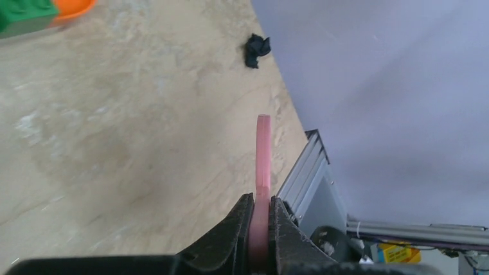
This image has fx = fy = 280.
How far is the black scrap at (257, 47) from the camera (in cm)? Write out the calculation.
True size ≈ 5.4 cm
Opposite edges: (257, 35), (257, 68)
Size in the image = 68 − 35 = 33 px
Distance = focal length × true size / size in the image = 280 × 5.4 / 33 = 45.8 cm
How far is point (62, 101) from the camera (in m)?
0.241
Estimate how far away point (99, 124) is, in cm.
26.4
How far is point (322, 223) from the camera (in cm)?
63.3
